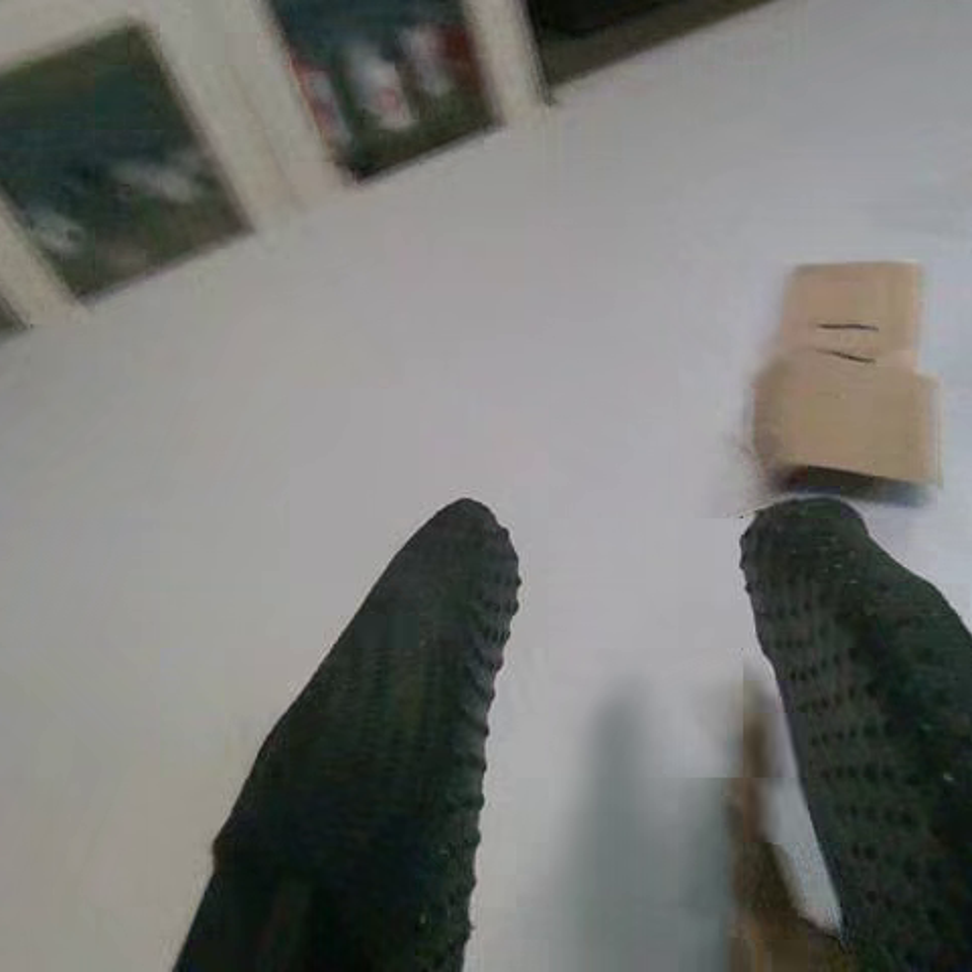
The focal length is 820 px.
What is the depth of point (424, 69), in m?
1.011
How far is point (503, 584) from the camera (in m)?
0.091
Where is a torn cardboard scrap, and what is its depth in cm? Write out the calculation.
Position in the image: (843, 395)
Endpoints: (762, 373), (918, 373)
Span in pixels = 918 − 762 = 156 px
Real span ≈ 5.7 cm
Distance = focal length × real span ÷ span in pixels = 820 × 5.7 ÷ 156 = 30.0 cm
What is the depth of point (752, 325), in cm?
35.1
